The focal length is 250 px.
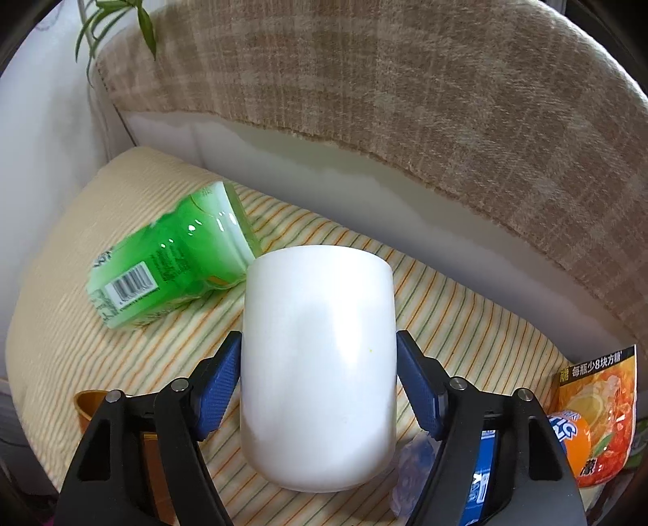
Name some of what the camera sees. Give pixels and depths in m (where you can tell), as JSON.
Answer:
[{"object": "white cup", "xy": [319, 364], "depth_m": 0.076}, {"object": "orange drink packet", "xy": [595, 417]}]

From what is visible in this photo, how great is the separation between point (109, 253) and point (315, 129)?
0.16 m

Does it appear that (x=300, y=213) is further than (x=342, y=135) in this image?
Yes

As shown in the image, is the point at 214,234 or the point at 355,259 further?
the point at 214,234

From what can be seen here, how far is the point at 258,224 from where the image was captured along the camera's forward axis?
19.2 cm

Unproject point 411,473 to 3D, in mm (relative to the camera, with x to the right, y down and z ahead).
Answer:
(51, 113, 96)

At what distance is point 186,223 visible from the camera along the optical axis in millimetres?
117

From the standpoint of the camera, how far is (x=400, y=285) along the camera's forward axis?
16.7 centimetres

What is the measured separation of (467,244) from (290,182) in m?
0.15

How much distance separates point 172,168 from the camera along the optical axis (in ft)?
0.80

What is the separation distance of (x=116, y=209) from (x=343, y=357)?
30.0 centimetres

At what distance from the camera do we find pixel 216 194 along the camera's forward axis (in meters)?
0.12

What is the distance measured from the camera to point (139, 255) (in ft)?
0.38

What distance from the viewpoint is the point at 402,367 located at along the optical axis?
96 mm

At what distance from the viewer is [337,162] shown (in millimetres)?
161

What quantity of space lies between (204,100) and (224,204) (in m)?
0.13

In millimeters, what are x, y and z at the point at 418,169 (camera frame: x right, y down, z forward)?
(56, -56, 125)

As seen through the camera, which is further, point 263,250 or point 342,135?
point 263,250
